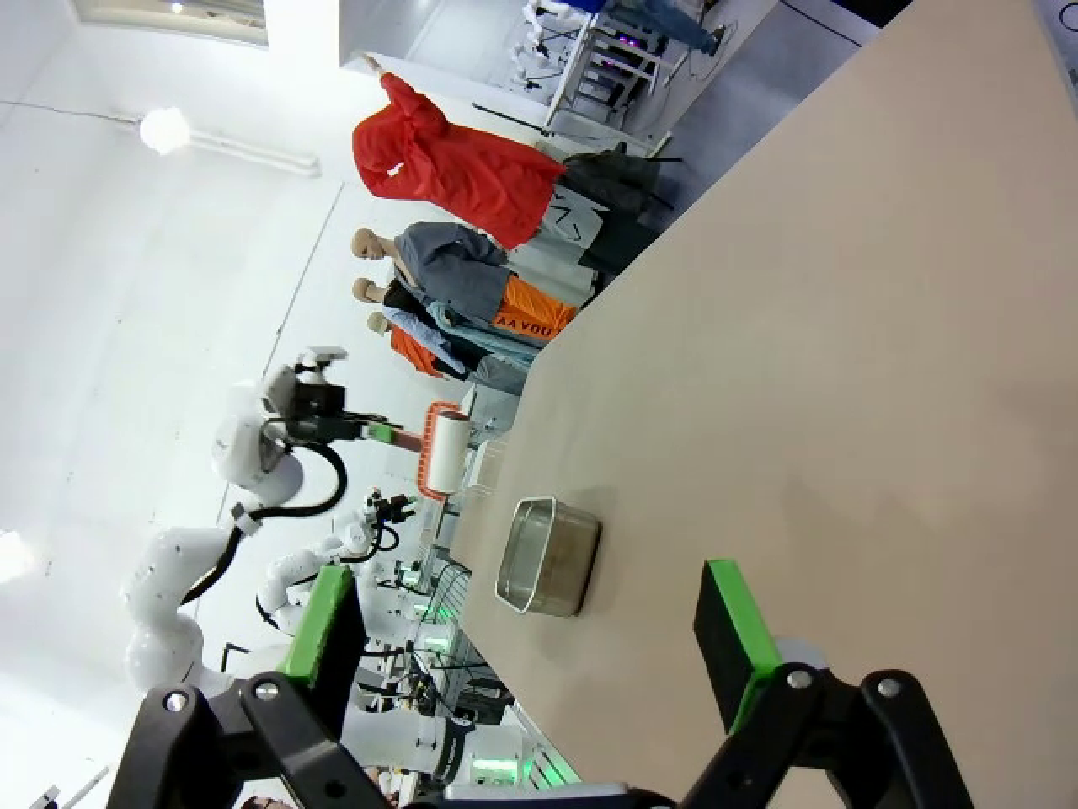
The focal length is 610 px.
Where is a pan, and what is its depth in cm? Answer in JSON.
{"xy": [553, 553], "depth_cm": 59.0}
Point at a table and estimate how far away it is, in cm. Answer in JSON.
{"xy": [809, 337], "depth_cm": 37.4}
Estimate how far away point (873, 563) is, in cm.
26.0
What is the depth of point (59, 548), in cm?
291.9
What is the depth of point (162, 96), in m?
3.017
